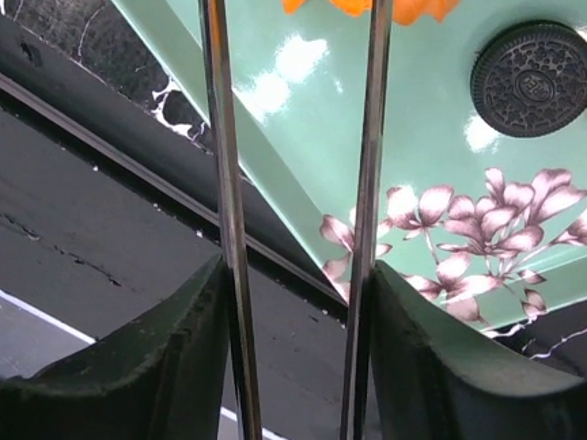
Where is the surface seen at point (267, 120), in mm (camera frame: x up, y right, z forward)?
(45, -12, 238)

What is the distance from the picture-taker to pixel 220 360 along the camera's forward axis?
10.9 cm

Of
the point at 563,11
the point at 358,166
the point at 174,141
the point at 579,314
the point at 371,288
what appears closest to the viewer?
the point at 371,288

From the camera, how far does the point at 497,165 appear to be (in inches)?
9.29

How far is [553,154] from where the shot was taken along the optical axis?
9.03 inches

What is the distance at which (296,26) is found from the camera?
21.0 centimetres

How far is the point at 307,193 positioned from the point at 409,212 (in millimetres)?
50

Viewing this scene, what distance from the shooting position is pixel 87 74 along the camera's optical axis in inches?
9.99

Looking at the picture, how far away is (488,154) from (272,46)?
105mm

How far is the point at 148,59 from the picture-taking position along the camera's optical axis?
230 millimetres

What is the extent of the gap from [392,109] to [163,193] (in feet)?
0.423

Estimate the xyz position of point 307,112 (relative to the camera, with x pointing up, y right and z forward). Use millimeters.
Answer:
(48, 6, 233)

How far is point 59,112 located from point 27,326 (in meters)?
0.153

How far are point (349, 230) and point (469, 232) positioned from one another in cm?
5.9

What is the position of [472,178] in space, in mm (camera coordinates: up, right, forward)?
(19, 82, 242)

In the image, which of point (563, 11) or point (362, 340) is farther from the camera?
point (563, 11)

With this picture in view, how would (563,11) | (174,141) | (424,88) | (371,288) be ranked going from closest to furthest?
(371,288) < (563,11) < (424,88) < (174,141)

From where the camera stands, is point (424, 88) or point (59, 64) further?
point (59, 64)

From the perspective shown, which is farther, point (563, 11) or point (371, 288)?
point (563, 11)

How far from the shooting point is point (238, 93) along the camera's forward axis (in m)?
0.232

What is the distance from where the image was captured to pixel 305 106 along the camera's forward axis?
9.11 inches

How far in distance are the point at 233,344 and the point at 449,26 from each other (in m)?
0.148

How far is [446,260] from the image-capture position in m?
0.273
